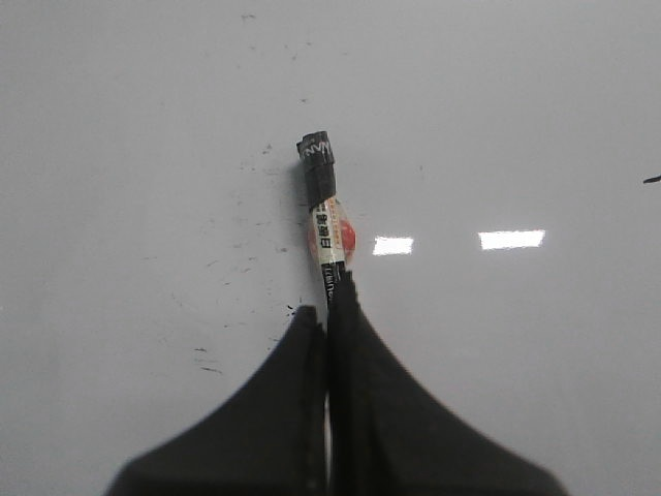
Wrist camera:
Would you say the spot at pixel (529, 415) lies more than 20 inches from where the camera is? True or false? false
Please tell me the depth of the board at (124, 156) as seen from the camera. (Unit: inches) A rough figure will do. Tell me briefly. Measured from the camera, the board at (124, 156) is 13 inches away.
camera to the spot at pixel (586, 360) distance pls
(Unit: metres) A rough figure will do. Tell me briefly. The spot at pixel (586, 360) has a depth from the camera of 0.32 metres.
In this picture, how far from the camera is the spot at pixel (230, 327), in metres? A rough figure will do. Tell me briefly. The spot at pixel (230, 327) lies at roughly 0.33 metres from the camera.
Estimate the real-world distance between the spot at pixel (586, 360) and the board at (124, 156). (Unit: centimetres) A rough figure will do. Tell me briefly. The distance separating the spot at pixel (586, 360) and the board at (124, 156) is roughly 32 centimetres.
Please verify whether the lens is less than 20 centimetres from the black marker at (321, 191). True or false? false
